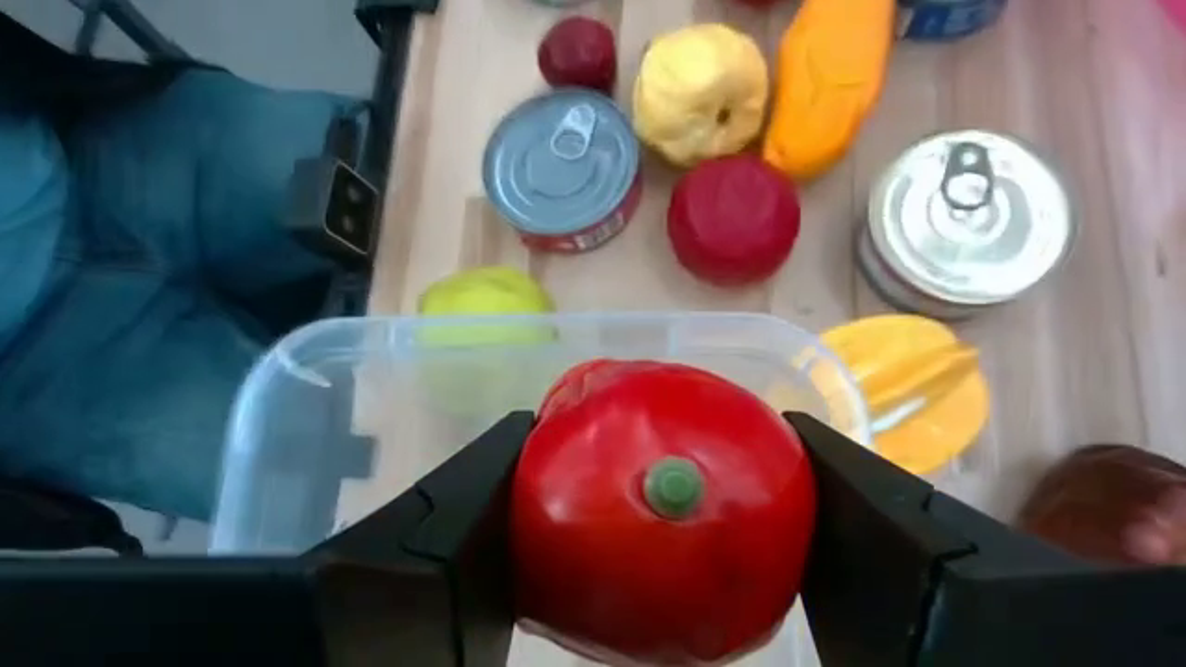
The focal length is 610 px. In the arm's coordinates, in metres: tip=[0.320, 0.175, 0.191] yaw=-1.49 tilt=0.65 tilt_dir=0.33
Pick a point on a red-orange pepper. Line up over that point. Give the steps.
Red-orange pepper: at (662, 504)
Going straight down, the gripper lands at: (652, 438)
Offset right in the picture ≈ 0.004 m
Offset up in the picture ≈ -0.011 m
Picture right, in the arm's axes = (cos(yaw), sin(yaw)) = (cos(-1.49), sin(-1.49)) = (0.081, -0.997)
Picture up, in the arm's axes = (-sin(yaw), cos(yaw)) = (0.997, 0.081)
Move = offset right × picture right + offset up × picture up = 0.004 × (0.081, -0.997) + (-0.011) × (0.997, 0.081) = (-0.011, -0.005) m
New position = tip + move = (0.320, 0.175) + (-0.011, -0.005) = (0.309, 0.170) m
Distance to move = √((-0.011)² + (-0.005)²) = 0.012 m
Lined up to begin with (within 0.02 m)? 0.012 < 0.02, so yes
